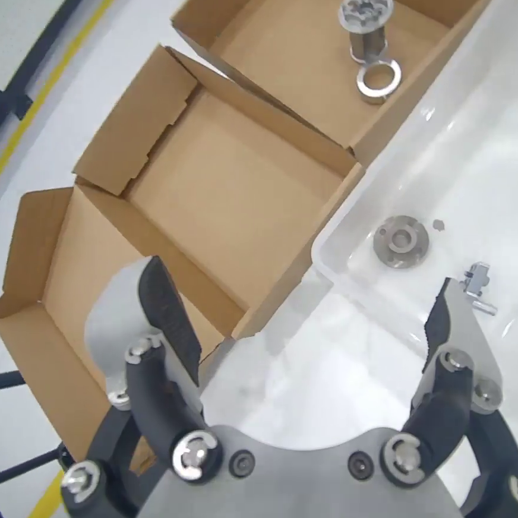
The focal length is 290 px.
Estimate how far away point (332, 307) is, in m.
0.313
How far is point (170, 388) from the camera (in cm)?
7.8
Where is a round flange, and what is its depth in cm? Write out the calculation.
Pixel: (401, 238)
Edges: (373, 241), (429, 241)
Apparent size = 429 - 373 = 56 px
Real size ~ 5.5 cm
Distance from the camera = focal length * real size / apparent size = 290 * 5.5 / 56 = 28.5 cm
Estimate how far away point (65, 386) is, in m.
0.356
